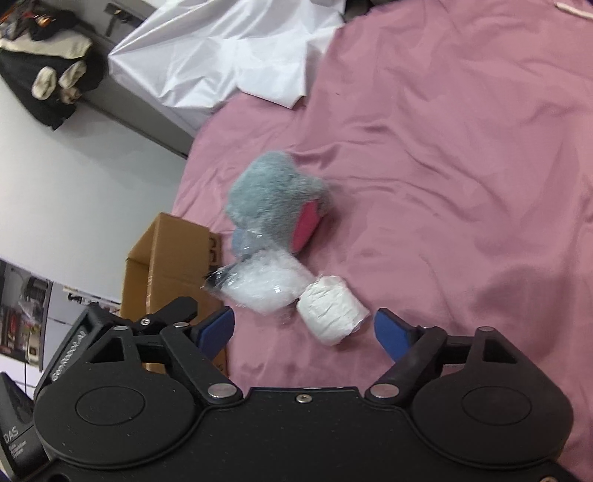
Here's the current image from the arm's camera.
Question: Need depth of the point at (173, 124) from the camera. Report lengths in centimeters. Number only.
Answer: 126.7

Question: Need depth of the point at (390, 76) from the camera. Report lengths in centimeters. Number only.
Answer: 23.5

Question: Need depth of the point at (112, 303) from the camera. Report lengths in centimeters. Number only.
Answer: 129.1

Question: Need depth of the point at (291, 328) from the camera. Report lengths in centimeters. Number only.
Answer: 23.5

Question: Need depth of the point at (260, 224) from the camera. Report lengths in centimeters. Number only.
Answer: 19.8

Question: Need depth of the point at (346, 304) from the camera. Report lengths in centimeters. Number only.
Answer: 18.1

